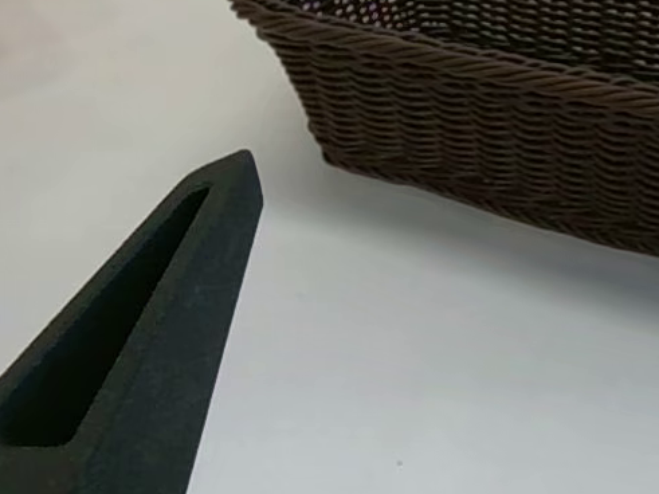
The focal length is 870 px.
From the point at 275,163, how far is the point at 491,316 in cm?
15.8

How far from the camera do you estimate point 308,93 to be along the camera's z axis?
1.388ft

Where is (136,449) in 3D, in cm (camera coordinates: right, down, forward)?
(-1.7, 1.9, 8.7)

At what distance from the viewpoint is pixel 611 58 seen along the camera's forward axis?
19.08 inches

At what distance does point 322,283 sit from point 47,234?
139mm

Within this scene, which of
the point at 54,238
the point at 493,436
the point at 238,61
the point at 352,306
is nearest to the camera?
the point at 493,436

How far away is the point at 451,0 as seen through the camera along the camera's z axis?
0.52 meters

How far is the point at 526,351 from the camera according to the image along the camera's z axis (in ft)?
1.12

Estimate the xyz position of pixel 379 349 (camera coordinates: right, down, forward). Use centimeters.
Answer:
(2.1, 4.1, 35.4)

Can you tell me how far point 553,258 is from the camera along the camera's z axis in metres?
0.38

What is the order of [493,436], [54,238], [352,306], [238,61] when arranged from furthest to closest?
1. [238,61]
2. [54,238]
3. [352,306]
4. [493,436]

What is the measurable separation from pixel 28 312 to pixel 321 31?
172 millimetres

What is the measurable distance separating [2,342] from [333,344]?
0.443 feet

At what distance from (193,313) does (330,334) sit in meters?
0.27

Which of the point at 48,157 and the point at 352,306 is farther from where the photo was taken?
the point at 48,157

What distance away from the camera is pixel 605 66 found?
0.49m

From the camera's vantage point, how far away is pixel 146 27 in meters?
0.60

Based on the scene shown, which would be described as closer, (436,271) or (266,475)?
(266,475)

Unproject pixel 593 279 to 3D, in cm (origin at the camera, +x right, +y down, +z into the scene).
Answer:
(11.6, 1.5, 36.8)

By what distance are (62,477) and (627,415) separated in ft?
0.89

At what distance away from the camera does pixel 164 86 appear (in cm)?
53.9

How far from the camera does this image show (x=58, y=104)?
0.54 metres
